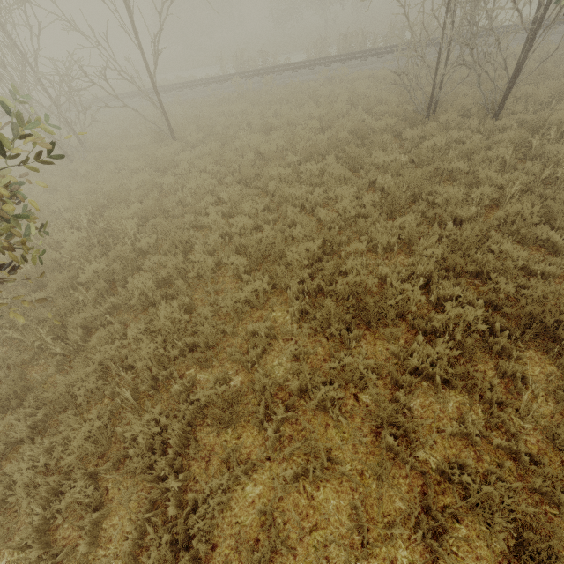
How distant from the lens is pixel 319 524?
2.98 meters

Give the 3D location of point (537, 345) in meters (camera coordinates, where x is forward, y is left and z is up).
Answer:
(3.76, -3.40, -0.84)

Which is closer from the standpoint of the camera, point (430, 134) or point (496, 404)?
point (496, 404)

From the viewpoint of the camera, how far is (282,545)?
2766 mm

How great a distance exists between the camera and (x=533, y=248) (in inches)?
203

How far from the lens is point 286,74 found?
56.0ft

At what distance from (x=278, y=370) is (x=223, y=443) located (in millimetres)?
1242

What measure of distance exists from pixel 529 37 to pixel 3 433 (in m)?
13.7

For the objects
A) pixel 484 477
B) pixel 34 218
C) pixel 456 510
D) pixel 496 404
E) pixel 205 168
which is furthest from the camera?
pixel 205 168

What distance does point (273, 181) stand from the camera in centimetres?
771

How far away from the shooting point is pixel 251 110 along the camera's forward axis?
1318 centimetres

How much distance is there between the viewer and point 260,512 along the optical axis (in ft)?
9.97

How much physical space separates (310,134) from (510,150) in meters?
5.85

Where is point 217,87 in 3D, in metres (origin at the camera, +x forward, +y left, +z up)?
(18.05, 4.15, 12.44)

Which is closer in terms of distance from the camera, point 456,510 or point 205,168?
point 456,510

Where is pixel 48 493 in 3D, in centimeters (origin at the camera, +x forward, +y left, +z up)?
(340, 282, -256)

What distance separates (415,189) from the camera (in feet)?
21.4

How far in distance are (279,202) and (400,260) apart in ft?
11.3

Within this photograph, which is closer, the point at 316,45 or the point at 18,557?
the point at 18,557

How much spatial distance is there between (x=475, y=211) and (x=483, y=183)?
2.66 feet

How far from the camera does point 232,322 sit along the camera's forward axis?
512 centimetres

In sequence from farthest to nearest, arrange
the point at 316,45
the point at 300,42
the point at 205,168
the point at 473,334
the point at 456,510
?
the point at 300,42, the point at 316,45, the point at 205,168, the point at 473,334, the point at 456,510

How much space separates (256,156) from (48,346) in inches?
320
